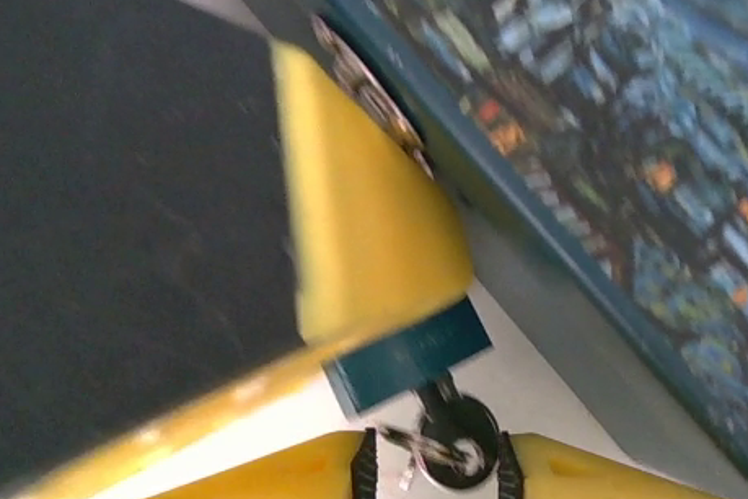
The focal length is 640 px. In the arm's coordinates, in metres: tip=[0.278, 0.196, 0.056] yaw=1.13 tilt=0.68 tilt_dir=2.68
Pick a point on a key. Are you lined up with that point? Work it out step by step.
Key: pixel (462, 437)
Spot straight below the gripper: (439, 465)
Gap right in the picture ≈ 0.004 m
Gap up in the picture ≈ 0.004 m
Picture right, in the arm's axes = (cos(yaw), sin(yaw)) = (cos(1.13), sin(1.13)) = (0.427, 0.904)
Picture up, in the arm's axes = (-sin(yaw), cos(yaw)) = (-0.904, 0.427)
Move = gap right · picture right + gap up · picture up = 0.004 · (0.427, 0.904) + 0.004 · (-0.904, 0.427) = (-0.002, 0.005) m
Goal = tip + move = (0.278, 0.196) + (-0.002, 0.005) = (0.276, 0.201) m
Distance to move = √((-0.002)² + 0.005²) = 0.005 m
Lined up (within 0.02 m)? 0.005 < 0.02, so yes
